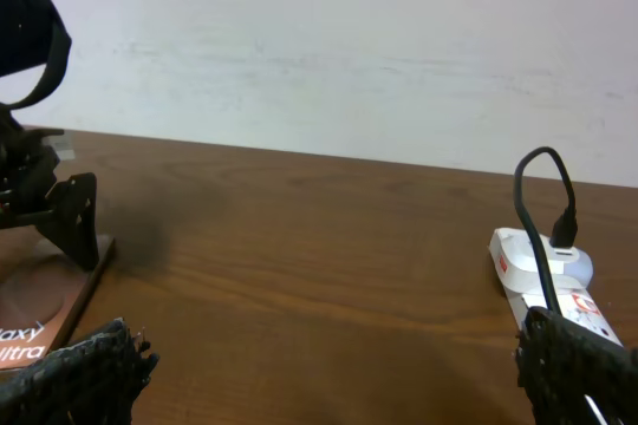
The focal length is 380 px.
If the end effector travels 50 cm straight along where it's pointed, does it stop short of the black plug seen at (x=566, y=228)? No
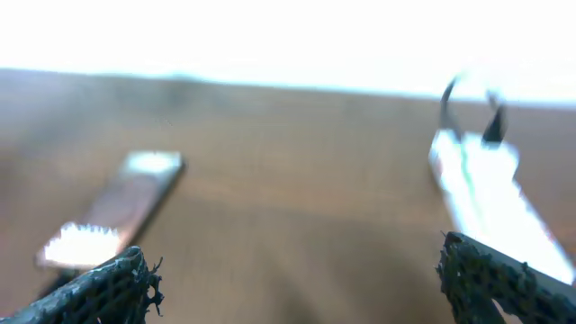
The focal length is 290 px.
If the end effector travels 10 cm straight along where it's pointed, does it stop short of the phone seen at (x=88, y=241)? Yes
